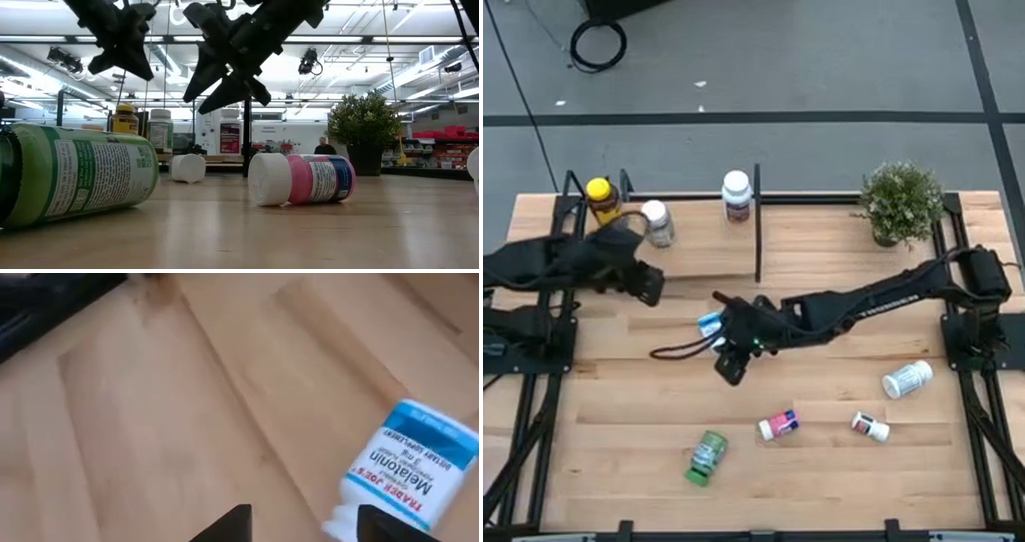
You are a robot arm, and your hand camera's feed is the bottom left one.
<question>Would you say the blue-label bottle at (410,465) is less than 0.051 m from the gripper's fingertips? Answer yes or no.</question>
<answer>no</answer>
